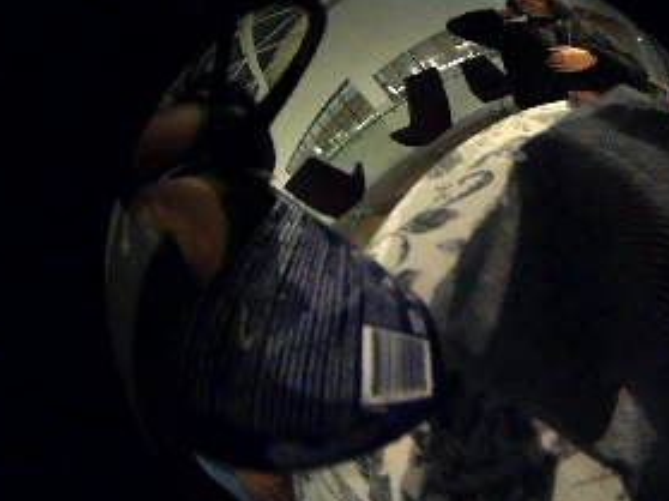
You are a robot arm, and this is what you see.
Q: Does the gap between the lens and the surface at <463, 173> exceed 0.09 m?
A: yes
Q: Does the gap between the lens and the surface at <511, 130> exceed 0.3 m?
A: no
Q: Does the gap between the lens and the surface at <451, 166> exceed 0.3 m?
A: no
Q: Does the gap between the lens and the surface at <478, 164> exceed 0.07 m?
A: yes
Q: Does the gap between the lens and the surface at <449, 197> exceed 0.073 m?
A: yes
